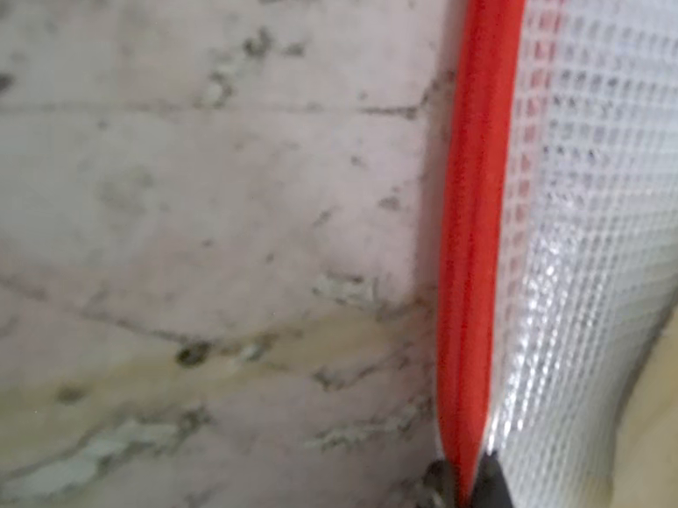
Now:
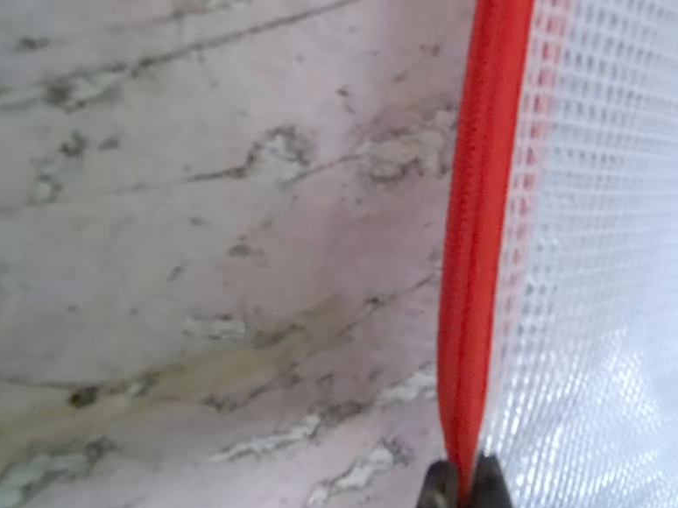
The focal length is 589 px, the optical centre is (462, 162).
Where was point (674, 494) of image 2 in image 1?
out of view
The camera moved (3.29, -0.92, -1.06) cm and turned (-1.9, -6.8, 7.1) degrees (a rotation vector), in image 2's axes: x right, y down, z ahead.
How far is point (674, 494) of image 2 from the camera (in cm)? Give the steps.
Match in image 1: out of view, so can't triangulate
Depth by eye ≈ 15.4 cm
